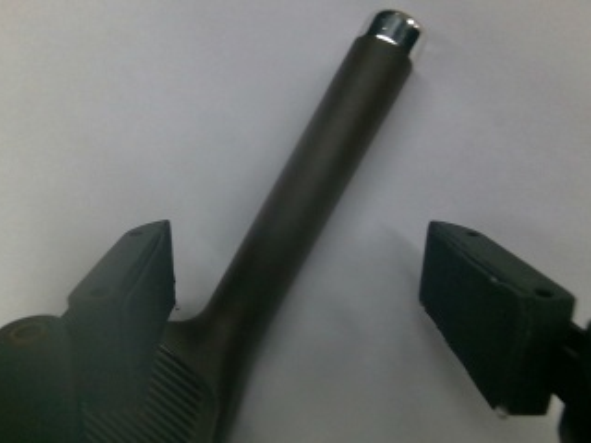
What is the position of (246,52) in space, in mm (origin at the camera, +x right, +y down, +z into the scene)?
(-17, -57, 134)

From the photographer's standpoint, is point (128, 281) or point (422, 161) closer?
point (128, 281)

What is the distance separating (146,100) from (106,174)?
29mm

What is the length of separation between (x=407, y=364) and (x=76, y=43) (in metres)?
0.16

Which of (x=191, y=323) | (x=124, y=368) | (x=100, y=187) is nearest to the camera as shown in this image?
(x=124, y=368)

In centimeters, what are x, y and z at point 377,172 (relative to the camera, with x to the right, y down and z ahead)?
(2.5, -1.5, 12.5)

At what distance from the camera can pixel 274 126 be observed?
0.13 m

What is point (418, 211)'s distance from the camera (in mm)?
123

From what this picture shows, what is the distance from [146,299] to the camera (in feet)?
0.25

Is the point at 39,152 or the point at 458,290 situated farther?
the point at 39,152

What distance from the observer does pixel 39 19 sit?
0.468ft

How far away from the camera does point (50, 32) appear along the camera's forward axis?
0.464 feet

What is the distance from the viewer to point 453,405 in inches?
4.57

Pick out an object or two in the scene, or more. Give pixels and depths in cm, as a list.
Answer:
- black handle (305, 174): 11.2 cm

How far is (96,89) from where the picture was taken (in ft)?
0.45

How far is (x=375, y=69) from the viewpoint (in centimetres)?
11.1

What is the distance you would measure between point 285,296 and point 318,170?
0.04m

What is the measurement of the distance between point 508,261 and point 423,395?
0.188 ft
